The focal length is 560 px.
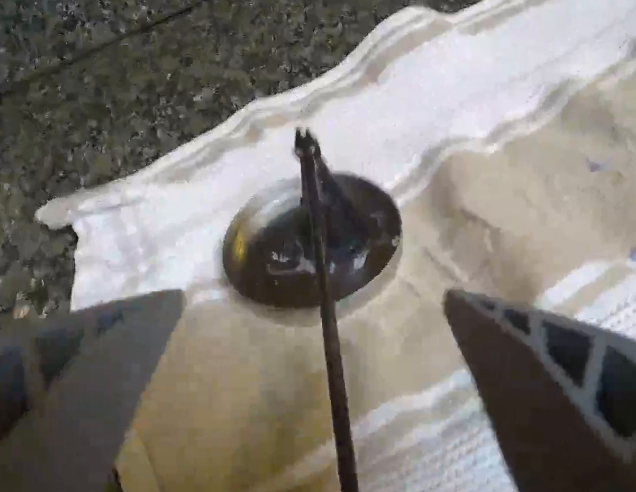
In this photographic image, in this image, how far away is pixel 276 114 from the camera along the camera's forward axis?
340 mm

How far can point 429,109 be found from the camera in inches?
12.12

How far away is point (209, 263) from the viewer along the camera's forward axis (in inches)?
10.43

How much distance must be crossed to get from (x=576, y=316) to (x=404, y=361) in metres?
0.062

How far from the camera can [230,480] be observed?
0.635 feet

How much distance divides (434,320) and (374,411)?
0.141 feet

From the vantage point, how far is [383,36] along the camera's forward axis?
0.350 m

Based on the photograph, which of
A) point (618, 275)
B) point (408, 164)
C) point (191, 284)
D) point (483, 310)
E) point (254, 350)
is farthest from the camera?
point (408, 164)

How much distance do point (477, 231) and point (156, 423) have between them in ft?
0.485

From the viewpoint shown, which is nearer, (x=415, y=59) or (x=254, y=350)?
(x=254, y=350)

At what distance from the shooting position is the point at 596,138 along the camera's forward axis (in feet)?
0.847

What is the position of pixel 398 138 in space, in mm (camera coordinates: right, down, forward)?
(45, -56, 295)

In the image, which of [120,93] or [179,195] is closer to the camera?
[179,195]

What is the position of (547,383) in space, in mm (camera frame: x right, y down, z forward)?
(34, 21, 83)

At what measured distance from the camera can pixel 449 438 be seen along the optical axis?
0.601 feet

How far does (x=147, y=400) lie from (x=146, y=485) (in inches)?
1.37

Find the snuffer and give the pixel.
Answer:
[330, 274]

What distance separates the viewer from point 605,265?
0.204m
